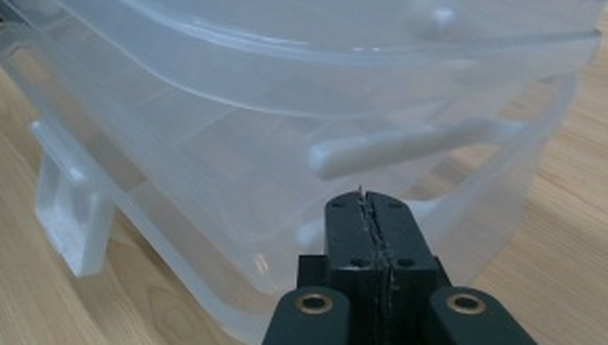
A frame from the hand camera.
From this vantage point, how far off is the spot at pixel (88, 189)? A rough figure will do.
Along the camera's viewing axis, the spot at pixel (88, 189) is 8 in out.
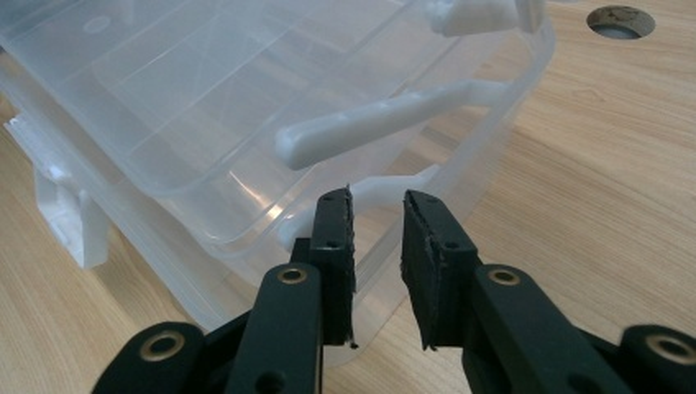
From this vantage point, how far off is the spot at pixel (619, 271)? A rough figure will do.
Along the camera's viewing axis, the spot at pixel (619, 271) is 7 in out.
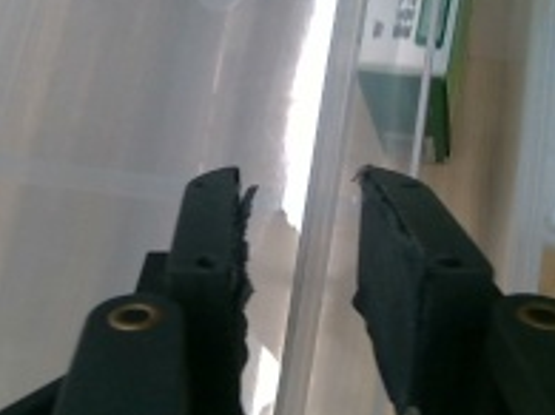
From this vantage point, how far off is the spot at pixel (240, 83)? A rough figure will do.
Along the camera's viewing axis, the spot at pixel (240, 83) is 10 in out.
